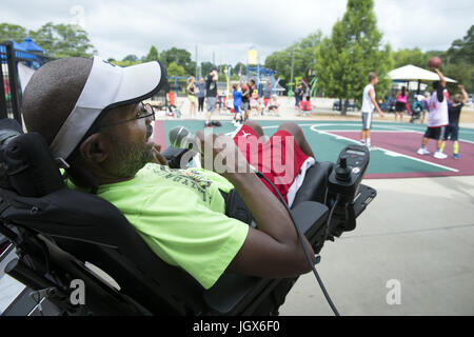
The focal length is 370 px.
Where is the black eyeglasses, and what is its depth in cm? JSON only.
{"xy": [139, 115], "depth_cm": 71.9}
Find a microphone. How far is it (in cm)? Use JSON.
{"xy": [182, 138], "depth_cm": 92.5}
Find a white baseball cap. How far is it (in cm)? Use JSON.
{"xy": [106, 98], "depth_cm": 64.3}
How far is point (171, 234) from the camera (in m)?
0.646
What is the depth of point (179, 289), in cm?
69.1
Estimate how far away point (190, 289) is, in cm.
70.9
